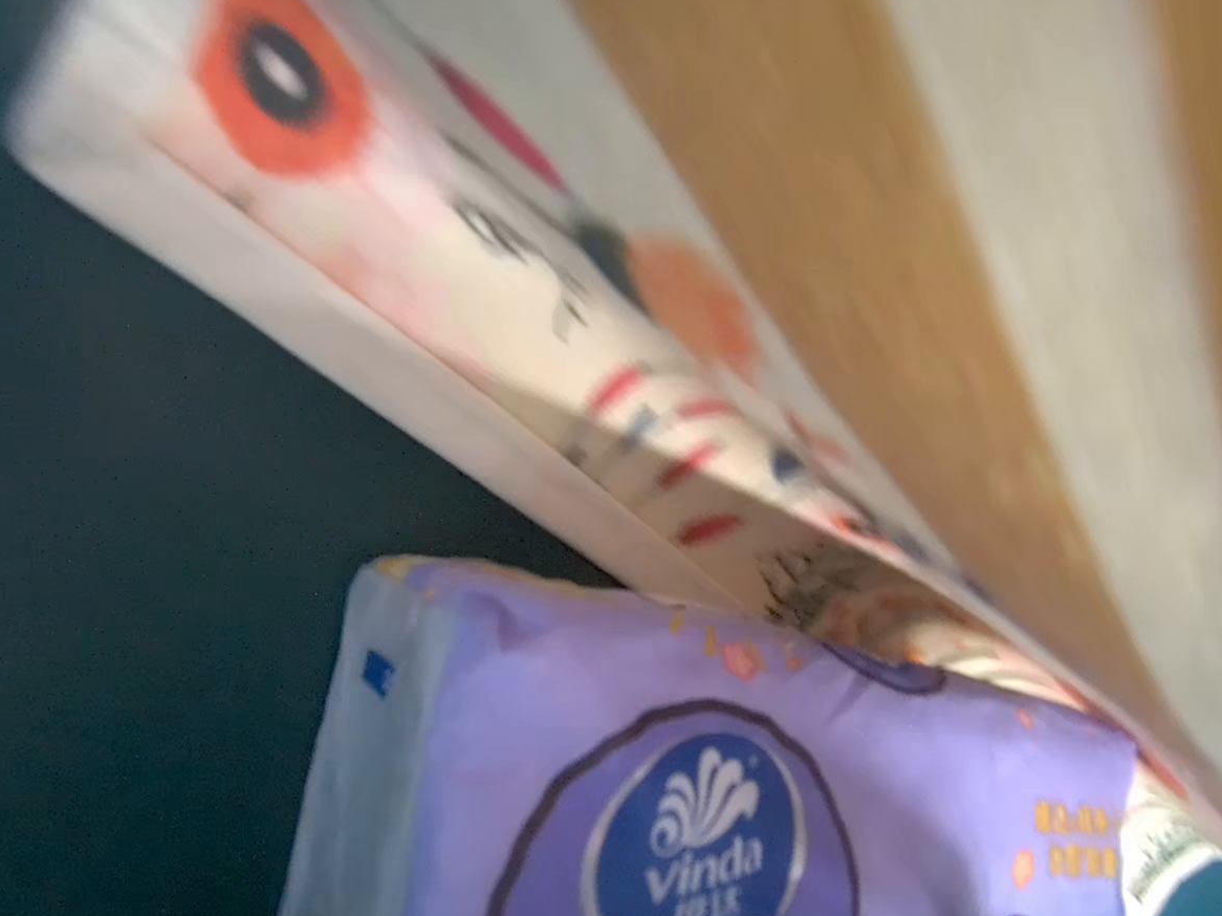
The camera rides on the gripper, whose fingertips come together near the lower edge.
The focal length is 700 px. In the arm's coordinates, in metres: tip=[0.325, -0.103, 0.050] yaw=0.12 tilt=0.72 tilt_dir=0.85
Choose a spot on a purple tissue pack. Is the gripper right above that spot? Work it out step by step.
Purple tissue pack: at (676, 847)
Going straight down, the gripper lands at: (644, 901)
Gap right in the picture ≈ -0.006 m (as if seen from straight overhead; perspective puts the point's pixel right of the landing spot)
Gap up in the picture ≈ 0.015 m
Picture right, in the arm's axes = (cos(yaw), sin(yaw)) = (cos(0.12), sin(0.12)) = (0.993, 0.120)
Picture up, in the arm's axes = (-sin(yaw), cos(yaw)) = (-0.120, 0.993)
Move = gap right · picture right + gap up · picture up = -0.006 · (0.993, 0.120) + 0.015 · (-0.120, 0.993) = (-0.008, 0.014) m
Target = tip + move = (0.325, -0.103) + (-0.008, 0.014) = (0.317, -0.089) m
Distance to move = √((-0.008)² + 0.014²) = 0.016 m
Lined up (within 0.02 m)? 0.016 < 0.02, so yes
